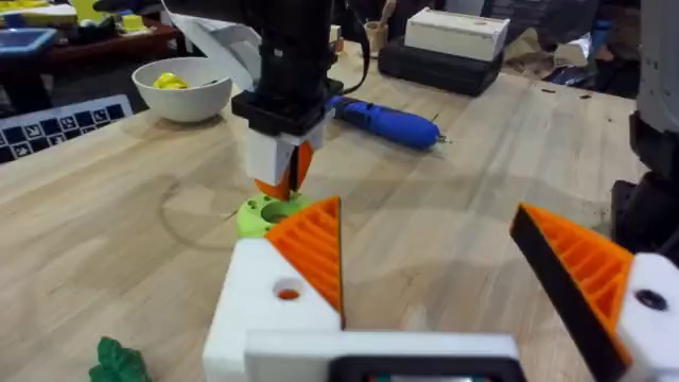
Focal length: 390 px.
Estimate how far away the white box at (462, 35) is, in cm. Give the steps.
True size ≈ 19.5 cm
Opposite edges: (406, 27), (503, 41)
Apparent size = √((503 - 406)² + (41 - 27)²) = 98 px
Distance = focal length · true size / apparent size = 390 · 19.5 / 98 = 77.6 cm
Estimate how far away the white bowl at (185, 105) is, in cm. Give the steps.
True size ≈ 13.0 cm
Opposite edges: (138, 89), (230, 89)
Apparent size = 230 - 138 = 92 px
Distance = focal length · true size / apparent size = 390 · 13.0 / 92 = 55.1 cm
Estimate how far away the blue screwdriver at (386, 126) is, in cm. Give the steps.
True size ≈ 4.3 cm
Opposite edges: (383, 137), (391, 110)
Apparent size = √((391 - 383)² + (137 - 110)²) = 28 px
Distance = focal length · true size / apparent size = 390 · 4.3 / 28 = 59.9 cm
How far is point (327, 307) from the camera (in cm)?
12.9
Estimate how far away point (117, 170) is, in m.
0.511
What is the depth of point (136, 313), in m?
0.334
